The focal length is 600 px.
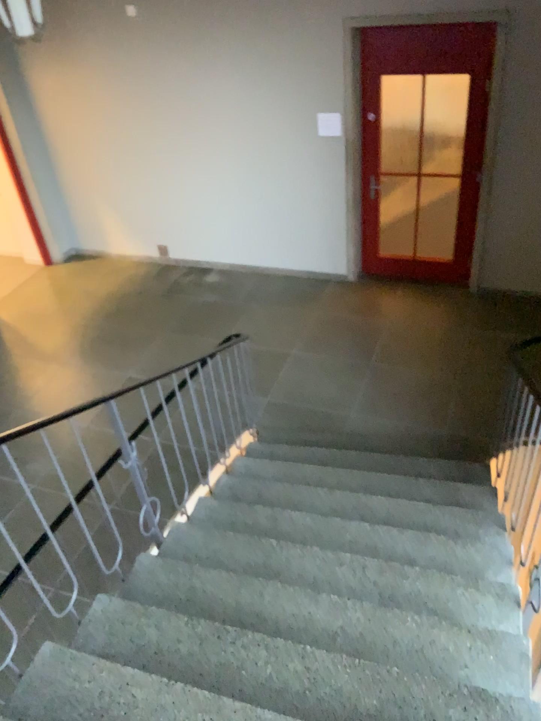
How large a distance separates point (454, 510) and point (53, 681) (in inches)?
85.0

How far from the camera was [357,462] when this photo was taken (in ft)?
13.2

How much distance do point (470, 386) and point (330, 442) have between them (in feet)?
4.34

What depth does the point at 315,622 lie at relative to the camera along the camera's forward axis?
232 centimetres

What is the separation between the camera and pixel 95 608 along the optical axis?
2.28 meters

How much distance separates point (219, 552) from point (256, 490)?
2.48 feet

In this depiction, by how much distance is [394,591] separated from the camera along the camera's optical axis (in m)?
2.56

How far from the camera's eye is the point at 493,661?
2145 mm

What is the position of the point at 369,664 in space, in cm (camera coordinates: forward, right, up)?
(210, 35, -108)

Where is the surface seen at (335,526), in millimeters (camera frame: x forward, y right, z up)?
(3100, 339, -893)

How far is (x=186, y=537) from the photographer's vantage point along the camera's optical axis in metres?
2.94

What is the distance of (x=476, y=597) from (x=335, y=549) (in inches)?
25.9

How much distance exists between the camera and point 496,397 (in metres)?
4.49

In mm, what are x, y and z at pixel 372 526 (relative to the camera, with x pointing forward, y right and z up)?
(3104, 528, -894)

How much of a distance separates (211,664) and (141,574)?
2.10 ft

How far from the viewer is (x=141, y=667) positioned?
2131mm

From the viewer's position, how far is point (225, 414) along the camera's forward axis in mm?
4156
